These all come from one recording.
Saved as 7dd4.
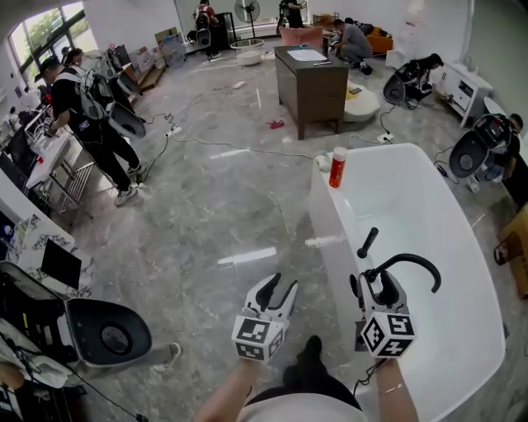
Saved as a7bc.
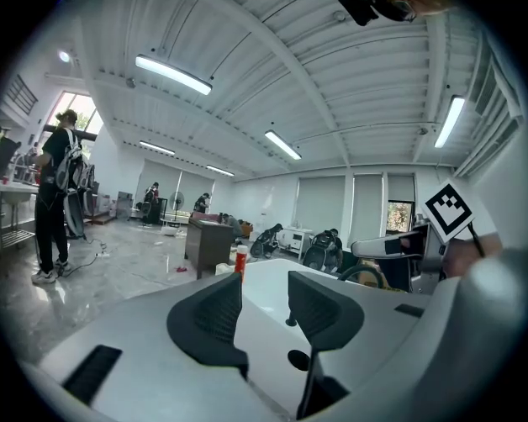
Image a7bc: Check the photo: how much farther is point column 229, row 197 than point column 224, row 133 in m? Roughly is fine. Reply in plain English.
By about 3.4 m.
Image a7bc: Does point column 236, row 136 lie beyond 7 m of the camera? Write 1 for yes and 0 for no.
0
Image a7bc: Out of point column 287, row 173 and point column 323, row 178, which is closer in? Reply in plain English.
It looks like point column 323, row 178 is nearer.
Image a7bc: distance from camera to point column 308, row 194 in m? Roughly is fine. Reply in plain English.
I'd estimate 5.1 m.
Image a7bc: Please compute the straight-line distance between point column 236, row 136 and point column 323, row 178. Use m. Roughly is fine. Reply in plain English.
They're about 3.6 m apart.
